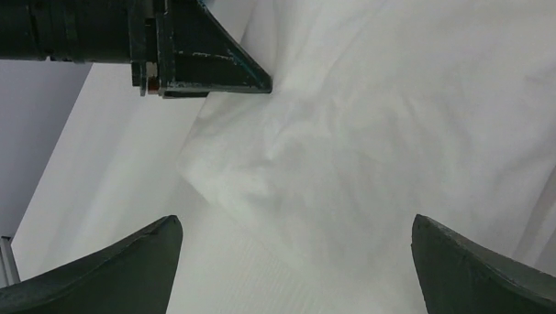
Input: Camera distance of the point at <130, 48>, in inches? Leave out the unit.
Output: 10.5
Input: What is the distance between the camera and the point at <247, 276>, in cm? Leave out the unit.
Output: 29.3
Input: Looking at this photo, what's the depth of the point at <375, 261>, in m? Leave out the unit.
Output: 0.227
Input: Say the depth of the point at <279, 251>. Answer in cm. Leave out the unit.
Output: 27.3
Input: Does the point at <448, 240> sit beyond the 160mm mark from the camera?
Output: Nope.
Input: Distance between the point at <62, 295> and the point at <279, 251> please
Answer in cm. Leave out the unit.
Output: 20.4
